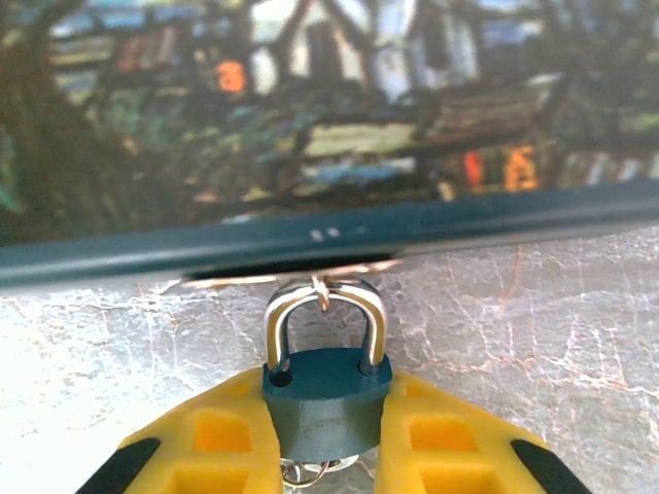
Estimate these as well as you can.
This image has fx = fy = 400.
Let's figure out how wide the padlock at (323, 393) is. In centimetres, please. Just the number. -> 2.6
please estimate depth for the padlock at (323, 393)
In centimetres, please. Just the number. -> 7.5
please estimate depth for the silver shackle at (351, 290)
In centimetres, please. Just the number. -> 7.4
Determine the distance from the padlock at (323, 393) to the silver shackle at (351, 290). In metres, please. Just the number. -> 0.020
